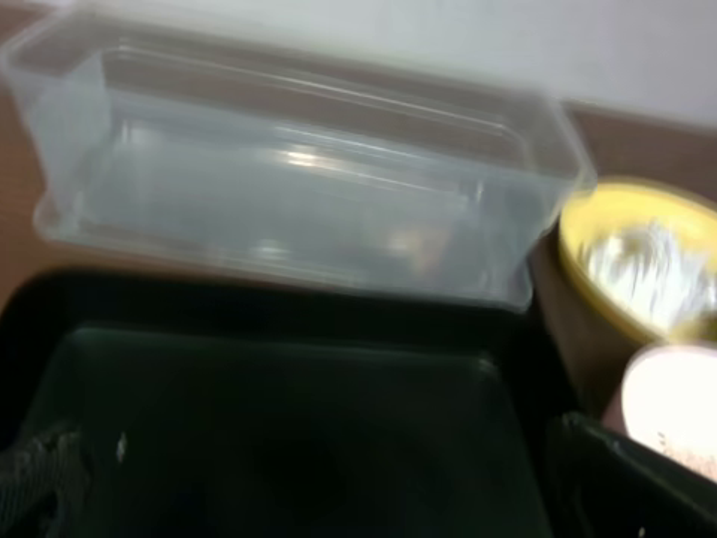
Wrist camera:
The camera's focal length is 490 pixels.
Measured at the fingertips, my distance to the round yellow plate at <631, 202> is 42 cm.
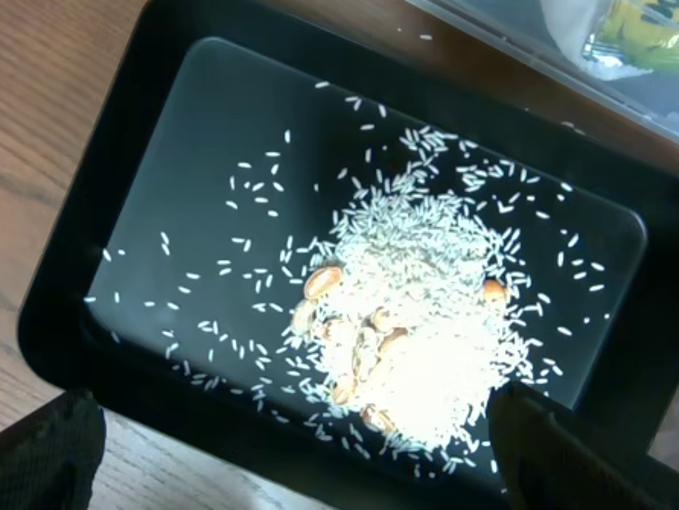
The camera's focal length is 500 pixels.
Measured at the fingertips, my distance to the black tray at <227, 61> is 20 cm.
